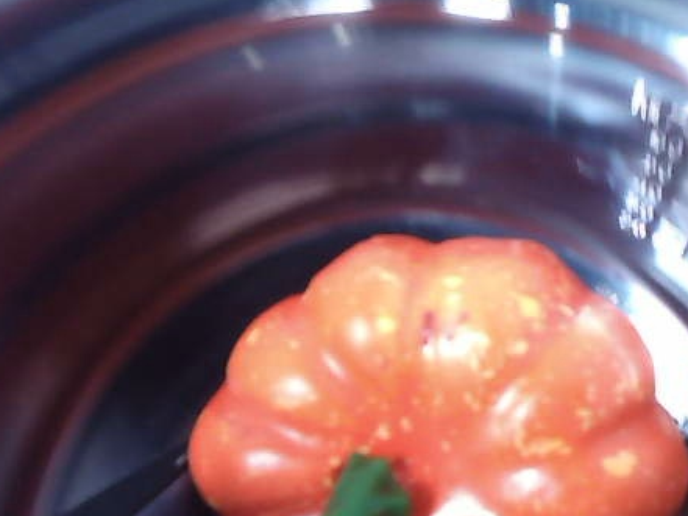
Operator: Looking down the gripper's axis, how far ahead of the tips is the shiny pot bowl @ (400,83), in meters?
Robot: Approximately 0.051 m
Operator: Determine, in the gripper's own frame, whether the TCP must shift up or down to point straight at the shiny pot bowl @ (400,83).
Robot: Up
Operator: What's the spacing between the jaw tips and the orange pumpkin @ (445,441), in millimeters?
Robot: Approximately 29 mm
